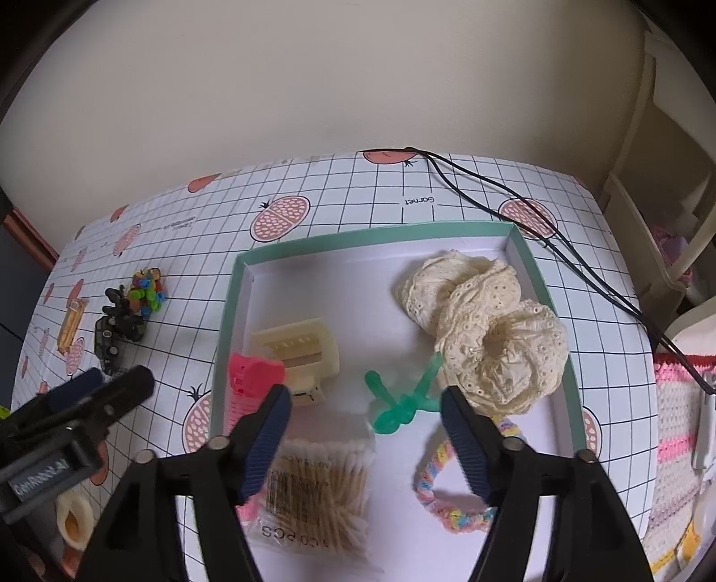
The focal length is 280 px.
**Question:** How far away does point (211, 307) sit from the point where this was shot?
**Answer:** 22.6 centimeters or so.

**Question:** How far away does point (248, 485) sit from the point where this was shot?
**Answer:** 6.5 centimeters or so.

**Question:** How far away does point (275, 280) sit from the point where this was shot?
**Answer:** 22.4 centimeters or so.

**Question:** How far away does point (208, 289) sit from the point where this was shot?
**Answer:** 23.7 centimeters or so.

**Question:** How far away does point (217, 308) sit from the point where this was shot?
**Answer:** 22.4 centimeters or so.

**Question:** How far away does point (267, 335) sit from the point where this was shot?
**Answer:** 16.6 centimeters or so.

